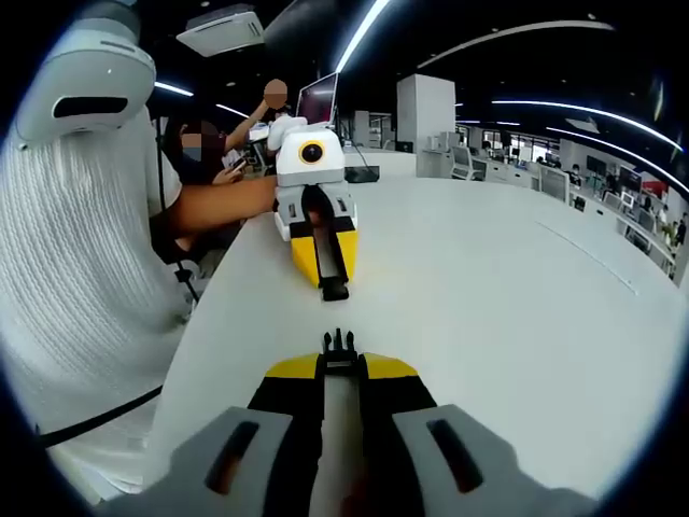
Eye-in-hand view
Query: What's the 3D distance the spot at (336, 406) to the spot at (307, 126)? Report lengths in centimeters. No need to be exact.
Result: 27 cm.
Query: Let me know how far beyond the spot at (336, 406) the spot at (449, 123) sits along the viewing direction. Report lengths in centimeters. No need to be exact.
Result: 380 cm.
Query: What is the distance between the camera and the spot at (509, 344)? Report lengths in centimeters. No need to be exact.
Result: 12 cm.
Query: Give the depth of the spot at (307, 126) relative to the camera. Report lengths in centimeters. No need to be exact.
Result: 23 cm.
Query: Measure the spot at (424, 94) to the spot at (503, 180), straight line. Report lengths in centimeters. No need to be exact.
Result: 280 cm.
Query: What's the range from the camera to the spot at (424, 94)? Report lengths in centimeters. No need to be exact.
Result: 363 cm.
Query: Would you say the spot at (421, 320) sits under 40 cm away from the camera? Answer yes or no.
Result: Yes.
